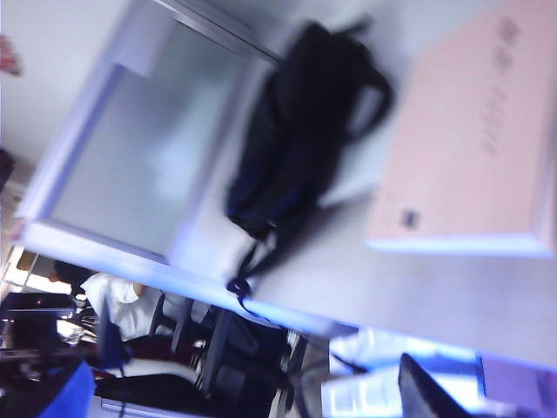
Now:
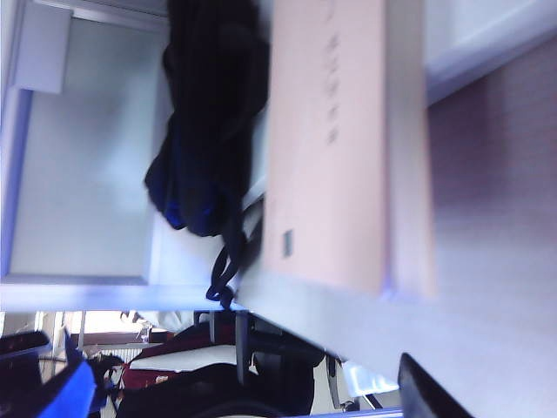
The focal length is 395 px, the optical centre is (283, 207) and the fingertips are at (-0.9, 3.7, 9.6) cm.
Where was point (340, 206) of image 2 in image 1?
[490, 188]
